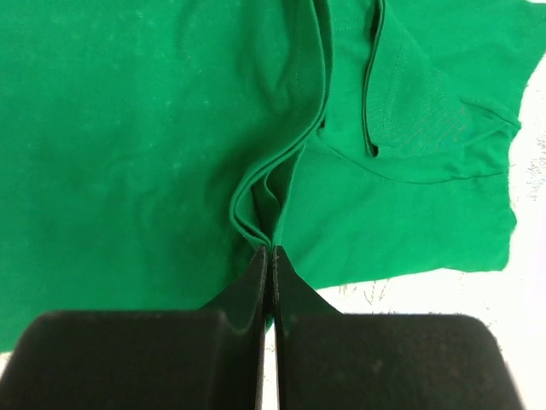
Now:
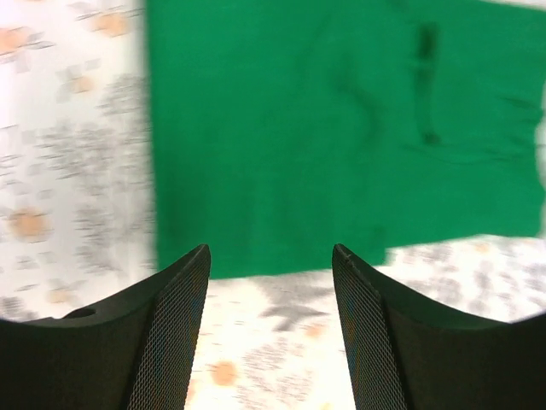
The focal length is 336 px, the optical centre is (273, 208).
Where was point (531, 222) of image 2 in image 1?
[494, 255]
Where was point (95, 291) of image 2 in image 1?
out of view
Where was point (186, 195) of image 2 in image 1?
out of view
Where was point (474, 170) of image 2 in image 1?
[431, 191]
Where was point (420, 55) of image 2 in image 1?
[367, 37]
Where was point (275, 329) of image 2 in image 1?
hidden
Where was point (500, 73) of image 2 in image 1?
[470, 72]
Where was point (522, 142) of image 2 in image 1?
[490, 159]
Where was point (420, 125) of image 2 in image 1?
[362, 129]
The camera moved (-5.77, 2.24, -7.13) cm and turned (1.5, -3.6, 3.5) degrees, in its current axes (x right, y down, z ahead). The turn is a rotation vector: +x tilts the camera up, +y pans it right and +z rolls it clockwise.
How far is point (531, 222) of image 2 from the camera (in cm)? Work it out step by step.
Match in image 1: (494, 255)
Lens distortion: small
With the camera's turn undone = (494, 255) rotated by (-1.5, 3.6, -3.5) degrees = (529, 251)
Disparity in y = 251 - 222 = 29 px
Pixels from centre = 251 - 208 = 43 px
Depth = (focal length * move down - pixels from centre * move ahead) / disparity = (336 * 2.24 - 43 * (-7.13)) / 29 = (752.64 - (-306.59)) / 29 = 1059.23 / 29 = 36.5 cm
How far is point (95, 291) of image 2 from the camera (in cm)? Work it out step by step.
Match in image 1: out of view, so can't triangulate
Depth ~ 22.0 cm
